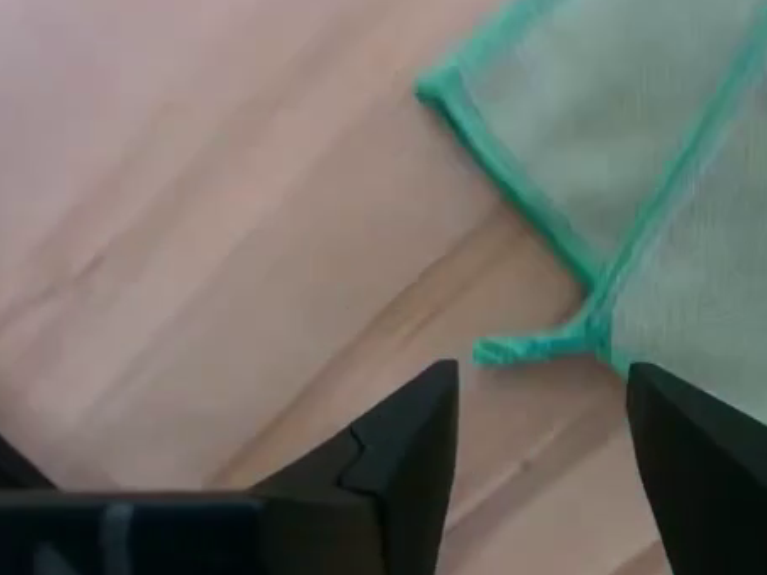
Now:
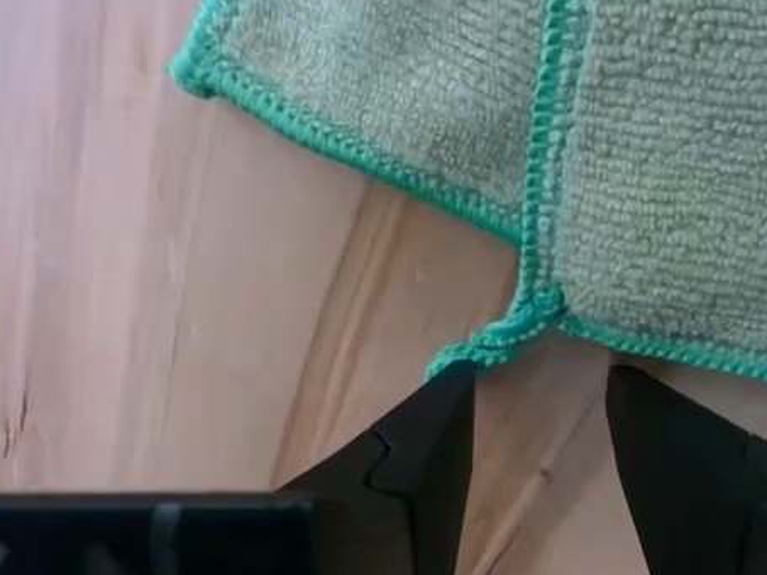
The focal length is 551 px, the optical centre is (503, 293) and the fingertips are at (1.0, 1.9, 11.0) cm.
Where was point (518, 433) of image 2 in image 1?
[511, 430]
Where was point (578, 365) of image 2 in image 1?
[585, 387]
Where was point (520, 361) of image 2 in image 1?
[542, 374]
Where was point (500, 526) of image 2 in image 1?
[472, 499]
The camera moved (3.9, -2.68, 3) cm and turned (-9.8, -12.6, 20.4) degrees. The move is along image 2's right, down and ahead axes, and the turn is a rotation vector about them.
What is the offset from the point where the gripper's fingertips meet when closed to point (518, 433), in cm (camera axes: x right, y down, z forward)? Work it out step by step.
Same point in image 1: (511, 430)
Lens distortion: small
Without the rotation = (511, 430) rotated by (9.8, 12.6, -20.4) degrees = (662, 305)
Parallax in x = 662 - 518 = 144 px
Pixels from centre = 662 - 503 = 159 px
Depth = (focal length × move right - pixels from centre × move ahead) / parallax = (551 × 3.9 - 159 × 3) / 144 = (2148.9 - 477) / 144 = 1671.9 / 144 = 11.6 cm
Right of the camera = (x - centre x) × depth / focal length = (518 - 503) × 11.6 / 551 = 0.3 cm
Down from the camera = (y - centre y) × depth / focal length = (433 - 293) × 11.6 / 551 = 2.9 cm
Offset = (right, down, depth) - fingertips = (0.3, 2.9, 11.6) - (1.0, 1.9, 11.0) = (-0.7, 1.0, 0.6) cm
Is that point where the fingertips would close? maybe
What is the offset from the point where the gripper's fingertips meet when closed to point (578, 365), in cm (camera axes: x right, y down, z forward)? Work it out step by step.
Same point in image 1: (585, 387)
Lens distortion: small
Without the rotation = (585, 387) rotated by (9.8, 12.6, -20.4) degrees = (724, 238)
Parallax in x = 724 - 578 = 146 px
Pixels from centre = 724 - 503 = 221 px
Depth = (focal length × move right - pixels from centre × move ahead) / parallax = (551 × 3.9 - 221 × 3) / 146 = (2148.9 - 663) / 146 = 1485.9 / 146 = 10.2 cm
Right of the camera = (x - centre x) × depth / focal length = (578 - 503) × 10.2 / 551 = 1.4 cm
Down from the camera = (y - centre y) × depth / focal length = (365 - 293) × 10.2 / 551 = 1.3 cm
Offset = (right, down, depth) - fingertips = (1.4, 1.3, 10.2) - (1.0, 1.9, 11.0) = (0.4, -0.6, -0.8) cm
Is that point where the fingertips would close? yes
